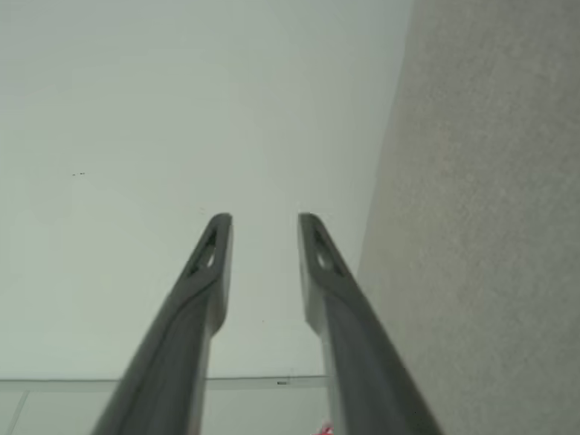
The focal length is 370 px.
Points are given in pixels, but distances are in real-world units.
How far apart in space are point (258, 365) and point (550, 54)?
3.309ft

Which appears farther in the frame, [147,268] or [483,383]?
[147,268]

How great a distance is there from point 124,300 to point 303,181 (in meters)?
0.502

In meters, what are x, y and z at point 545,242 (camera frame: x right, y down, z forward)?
(0.111, 0.011, 0.165)

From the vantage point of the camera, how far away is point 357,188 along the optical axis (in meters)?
0.683

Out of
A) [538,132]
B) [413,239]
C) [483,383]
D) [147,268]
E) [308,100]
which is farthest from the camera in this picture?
[147,268]

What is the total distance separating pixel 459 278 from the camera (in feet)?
0.762

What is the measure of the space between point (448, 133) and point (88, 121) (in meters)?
0.553

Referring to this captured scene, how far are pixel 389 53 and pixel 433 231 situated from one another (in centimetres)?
37.9

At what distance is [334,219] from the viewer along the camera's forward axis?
2.359 feet

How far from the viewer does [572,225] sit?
15.1cm

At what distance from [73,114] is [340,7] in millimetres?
446

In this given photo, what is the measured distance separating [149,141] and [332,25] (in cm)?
34.3

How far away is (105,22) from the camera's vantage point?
483 millimetres

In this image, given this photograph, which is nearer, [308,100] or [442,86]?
[442,86]

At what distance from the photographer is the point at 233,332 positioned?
92.2cm

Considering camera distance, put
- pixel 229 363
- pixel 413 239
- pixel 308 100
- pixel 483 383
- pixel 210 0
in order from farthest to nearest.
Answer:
pixel 229 363
pixel 308 100
pixel 210 0
pixel 413 239
pixel 483 383

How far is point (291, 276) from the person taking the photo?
31.71 inches

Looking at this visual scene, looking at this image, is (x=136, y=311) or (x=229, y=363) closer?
(x=136, y=311)

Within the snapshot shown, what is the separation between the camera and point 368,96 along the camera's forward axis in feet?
1.898

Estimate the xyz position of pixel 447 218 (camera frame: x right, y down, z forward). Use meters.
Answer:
(0.101, 0.000, 0.243)

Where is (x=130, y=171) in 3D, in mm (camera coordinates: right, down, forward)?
(-286, -83, 625)

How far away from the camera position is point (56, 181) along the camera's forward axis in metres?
0.619
